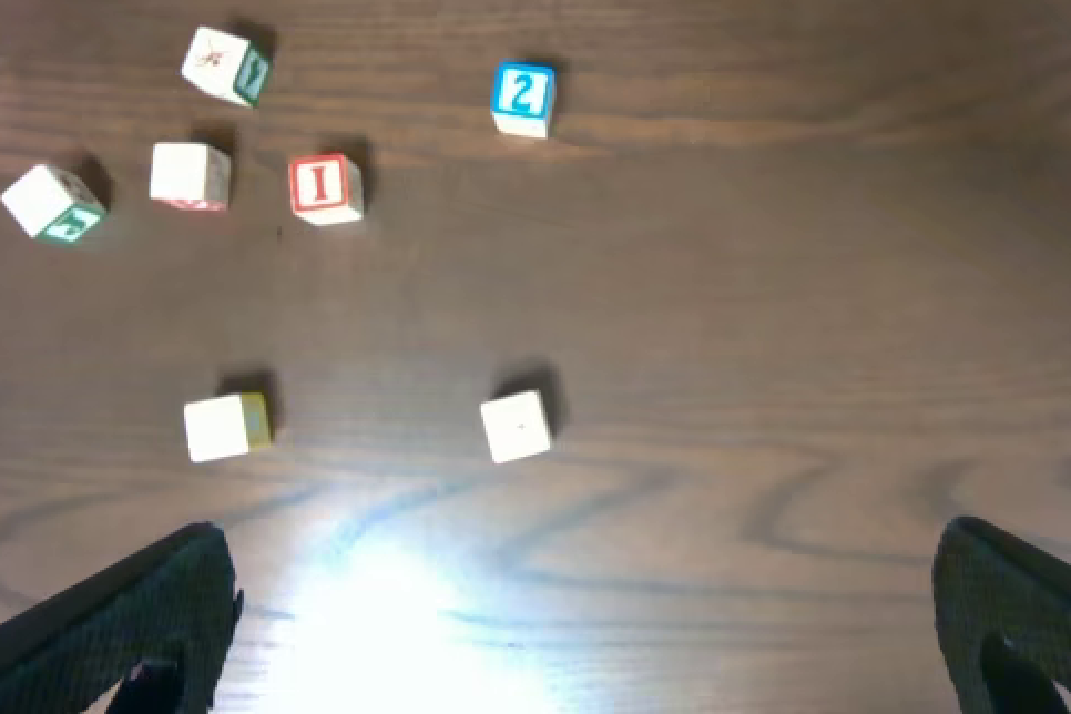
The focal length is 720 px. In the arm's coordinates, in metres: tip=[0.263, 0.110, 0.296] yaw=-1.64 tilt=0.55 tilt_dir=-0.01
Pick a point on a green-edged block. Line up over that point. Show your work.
Green-edged block: pixel (83, 216)
Going straight down, the gripper lands at: (594, 443)
Gap right in the picture ≈ -0.289 m
Gap up in the picture ≈ 0.124 m
Picture right, in the arm's axes = (cos(yaw), sin(yaw)) = (cos(-1.64), sin(-1.64)) = (-0.069, -0.998)
Picture up, in the arm's axes = (-sin(yaw), cos(yaw)) = (0.998, -0.069)
Move = gap right · picture right + gap up · picture up = -0.289 · (-0.069, -0.998) + 0.124 · (0.998, -0.069) = (0.144, 0.280) m
Target = tip + move = (0.263, 0.110) + (0.144, 0.280) = (0.407, 0.390) m
Distance to move = √(0.144² + 0.280²) = 0.315 m
Lined up before moving (within 0.02 m)? 0.315 ≥ 0.02, so no
